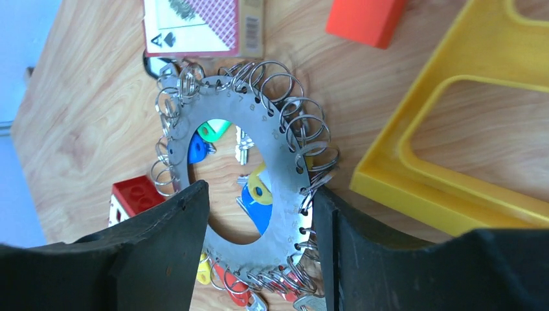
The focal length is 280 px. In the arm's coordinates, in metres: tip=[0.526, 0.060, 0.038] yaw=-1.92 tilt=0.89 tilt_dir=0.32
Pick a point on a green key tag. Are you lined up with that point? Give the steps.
Green key tag: at (212, 129)
Going straight down, the gripper lands at: (276, 181)
Gap right in the picture ≈ -0.053 m
Gap up in the picture ≈ 0.026 m
Picture right, in the arm's axes = (cos(yaw), sin(yaw)) = (cos(-1.92), sin(-1.92)) = (-0.342, -0.940)
Picture up, in the arm's axes = (-sin(yaw), cos(yaw)) = (0.940, -0.342)
Move = gap right * picture right + gap up * picture up = -0.053 * (-0.342, -0.940) + 0.026 * (0.940, -0.342) = (0.043, 0.041) m
Goal = tip + move = (0.526, 0.060) + (0.043, 0.041) = (0.569, 0.101) m
Length of the move = sqrt(0.043^2 + 0.041^2) = 0.059 m
Lined up (within 0.02 m)? 0.059 >= 0.02, so no
